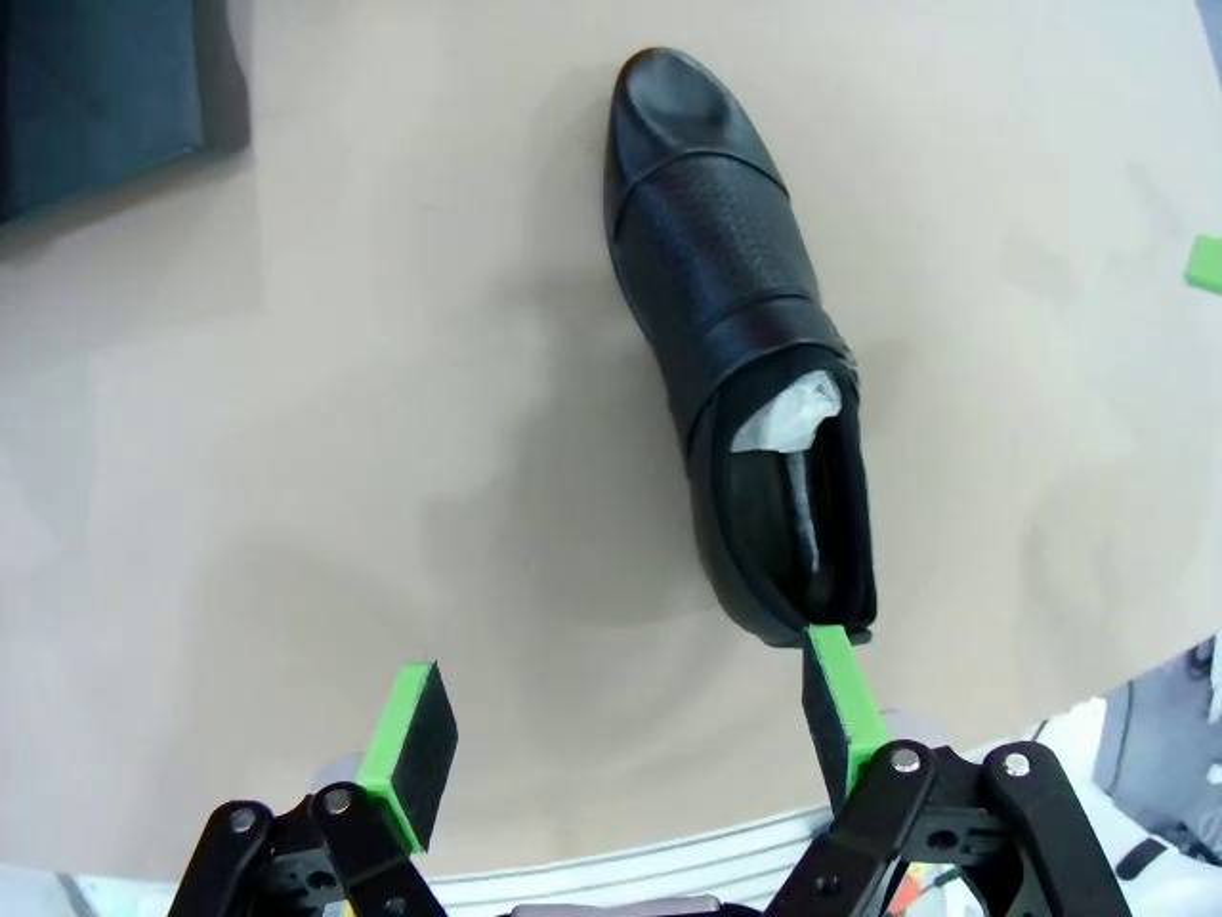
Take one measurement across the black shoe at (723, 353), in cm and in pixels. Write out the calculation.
Physical size ≈ 7.0 cm
Edges: (664, 372), (832, 321)
Apparent size = √((832 - 664)² + (372 - 321)²) = 176 px
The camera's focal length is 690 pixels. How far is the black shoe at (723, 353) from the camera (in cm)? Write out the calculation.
Distance = focal length × physical size / apparent size = 690 × 7.0 / 176 = 27.4 cm
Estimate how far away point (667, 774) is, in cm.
36.3
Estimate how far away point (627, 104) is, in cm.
27.7
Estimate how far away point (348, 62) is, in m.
0.282
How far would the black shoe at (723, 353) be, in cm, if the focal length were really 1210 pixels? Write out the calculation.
Distance = focal length × physical size / apparent size = 1210 × 7.0 / 176 = 48.1 cm
